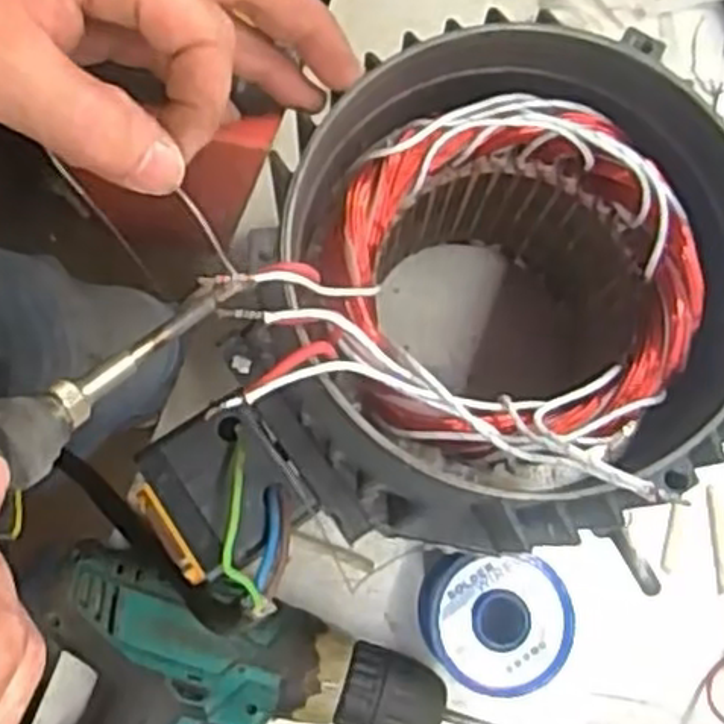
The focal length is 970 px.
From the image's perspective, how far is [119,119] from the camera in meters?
0.27

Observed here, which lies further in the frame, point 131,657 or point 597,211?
point 131,657

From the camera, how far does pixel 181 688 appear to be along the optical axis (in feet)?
1.47

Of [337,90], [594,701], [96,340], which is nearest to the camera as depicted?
[337,90]

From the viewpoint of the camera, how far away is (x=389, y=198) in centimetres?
36.2

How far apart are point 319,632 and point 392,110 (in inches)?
9.49

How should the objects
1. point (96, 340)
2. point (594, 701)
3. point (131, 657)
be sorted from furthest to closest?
point (96, 340) → point (594, 701) → point (131, 657)

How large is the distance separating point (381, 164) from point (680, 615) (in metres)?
0.29

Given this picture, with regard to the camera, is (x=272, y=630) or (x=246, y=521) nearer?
(x=246, y=521)

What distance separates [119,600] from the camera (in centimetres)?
44.4

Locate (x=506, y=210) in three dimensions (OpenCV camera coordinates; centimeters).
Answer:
(6.4, -6.7, 42.6)

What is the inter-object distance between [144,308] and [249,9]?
0.54 meters

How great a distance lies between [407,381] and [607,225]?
11.6 cm

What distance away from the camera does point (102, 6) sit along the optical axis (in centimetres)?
27.1

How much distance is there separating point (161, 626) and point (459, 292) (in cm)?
22.9

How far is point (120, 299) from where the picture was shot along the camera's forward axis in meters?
0.80

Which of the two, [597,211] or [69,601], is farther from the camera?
[69,601]

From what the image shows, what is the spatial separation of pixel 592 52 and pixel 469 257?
201mm

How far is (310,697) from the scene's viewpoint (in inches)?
17.52

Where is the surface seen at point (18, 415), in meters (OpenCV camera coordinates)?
(-0.087, 0.013, 0.248)

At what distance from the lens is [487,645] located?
435mm

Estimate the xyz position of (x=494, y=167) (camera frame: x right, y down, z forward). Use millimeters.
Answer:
(52, -77, 379)

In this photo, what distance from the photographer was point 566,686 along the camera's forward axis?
497 millimetres
